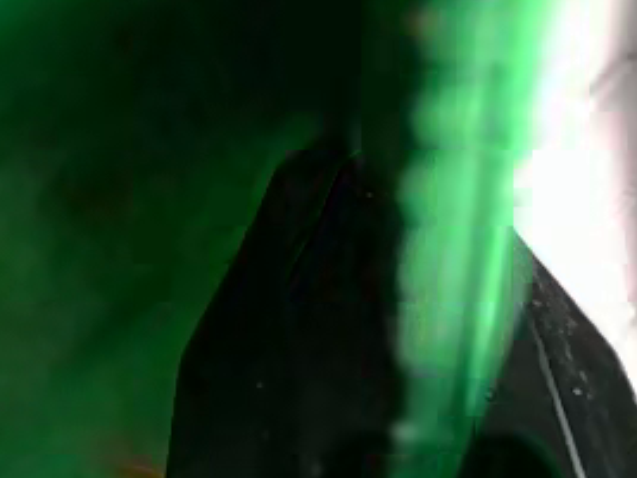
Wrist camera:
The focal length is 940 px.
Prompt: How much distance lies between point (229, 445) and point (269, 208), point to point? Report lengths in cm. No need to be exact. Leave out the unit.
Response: 2

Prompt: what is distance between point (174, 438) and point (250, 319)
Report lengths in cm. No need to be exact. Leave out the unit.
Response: 1

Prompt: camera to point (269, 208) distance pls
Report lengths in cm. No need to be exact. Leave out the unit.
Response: 8

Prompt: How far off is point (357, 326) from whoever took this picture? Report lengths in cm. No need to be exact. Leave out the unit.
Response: 7

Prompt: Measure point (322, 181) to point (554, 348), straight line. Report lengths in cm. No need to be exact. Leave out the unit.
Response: 2

